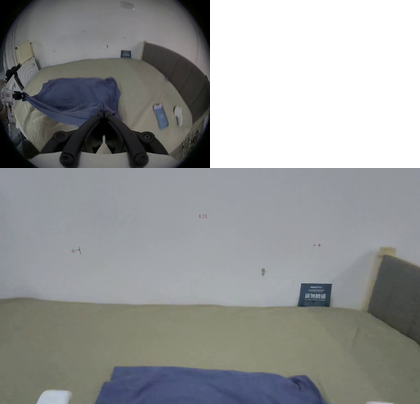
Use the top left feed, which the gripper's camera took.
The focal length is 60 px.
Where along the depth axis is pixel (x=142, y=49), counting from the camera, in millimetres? approx. 798 mm
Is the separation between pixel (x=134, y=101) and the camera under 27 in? yes
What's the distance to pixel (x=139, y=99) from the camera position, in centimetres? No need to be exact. approx. 30 cm
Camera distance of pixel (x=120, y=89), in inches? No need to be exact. approx. 14 in
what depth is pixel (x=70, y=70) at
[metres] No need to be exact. approx. 0.62 m
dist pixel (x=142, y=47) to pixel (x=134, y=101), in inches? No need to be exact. approx. 40 in
